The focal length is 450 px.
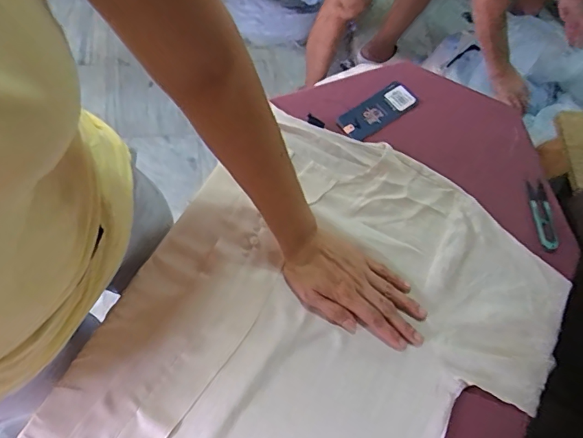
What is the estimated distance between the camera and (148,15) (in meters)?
0.303

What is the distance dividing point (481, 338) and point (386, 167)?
23.6cm

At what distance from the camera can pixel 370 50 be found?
1576 millimetres

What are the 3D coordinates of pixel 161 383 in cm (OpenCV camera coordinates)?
(-13.9, 17.6, 48.6)

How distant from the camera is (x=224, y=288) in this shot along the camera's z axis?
528mm

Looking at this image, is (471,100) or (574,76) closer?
(471,100)

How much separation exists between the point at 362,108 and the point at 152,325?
1.297 feet

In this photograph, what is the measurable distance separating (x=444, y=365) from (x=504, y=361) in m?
0.066

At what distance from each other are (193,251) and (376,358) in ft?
0.803

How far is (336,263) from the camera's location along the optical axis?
0.519 meters

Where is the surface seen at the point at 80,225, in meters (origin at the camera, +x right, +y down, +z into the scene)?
(-0.174, 0.005, 0.374)

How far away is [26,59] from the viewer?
0.723 feet

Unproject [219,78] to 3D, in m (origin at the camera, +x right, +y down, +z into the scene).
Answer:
(-0.059, -0.114, 0.368)

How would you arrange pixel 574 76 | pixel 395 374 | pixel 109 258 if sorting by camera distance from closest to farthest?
pixel 109 258
pixel 395 374
pixel 574 76

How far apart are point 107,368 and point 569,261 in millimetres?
560

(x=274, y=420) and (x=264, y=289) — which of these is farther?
(x=264, y=289)

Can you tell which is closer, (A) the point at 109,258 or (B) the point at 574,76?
(A) the point at 109,258

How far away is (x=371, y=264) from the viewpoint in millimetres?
533

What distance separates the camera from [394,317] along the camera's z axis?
1.679 ft

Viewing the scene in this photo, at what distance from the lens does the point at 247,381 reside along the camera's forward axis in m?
0.494

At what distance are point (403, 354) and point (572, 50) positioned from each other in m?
1.172

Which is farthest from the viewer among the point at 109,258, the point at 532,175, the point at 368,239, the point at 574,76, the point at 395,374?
the point at 574,76

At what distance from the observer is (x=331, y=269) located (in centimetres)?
51.6
